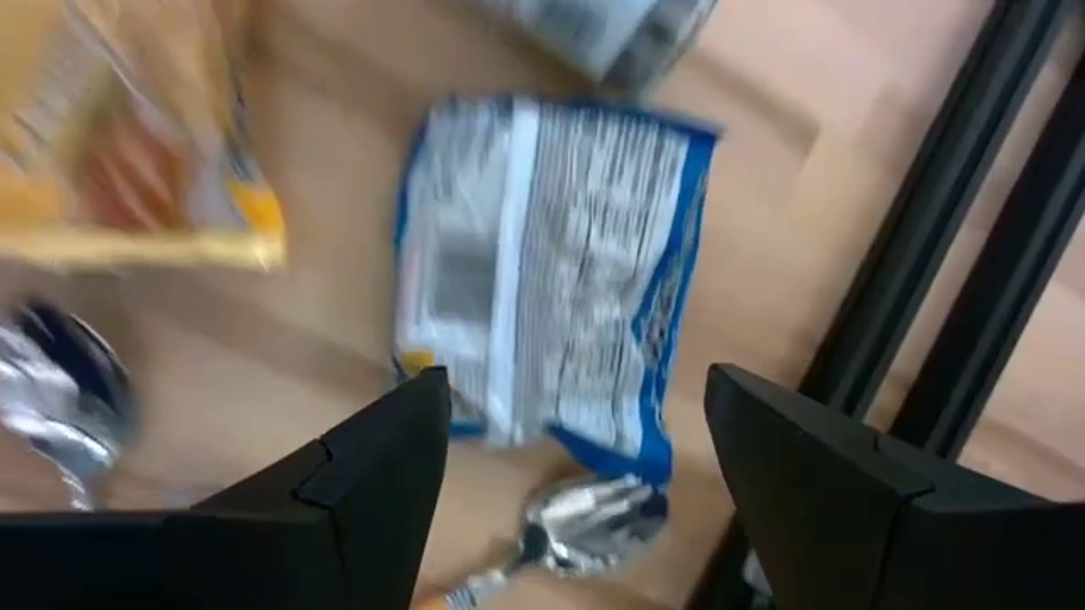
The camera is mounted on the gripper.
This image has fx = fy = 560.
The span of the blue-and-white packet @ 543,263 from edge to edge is 10.7 centimeters.
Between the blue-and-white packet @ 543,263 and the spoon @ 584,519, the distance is 10.7 centimeters.
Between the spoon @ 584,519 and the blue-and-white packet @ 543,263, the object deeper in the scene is the spoon.
